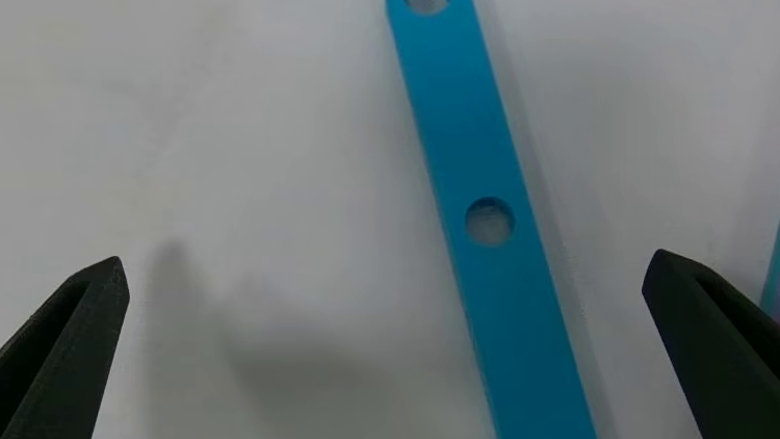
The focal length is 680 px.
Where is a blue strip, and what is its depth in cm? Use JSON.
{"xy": [507, 288], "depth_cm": 13.5}
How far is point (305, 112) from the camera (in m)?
0.150
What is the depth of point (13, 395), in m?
0.094
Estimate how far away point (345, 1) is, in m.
0.153
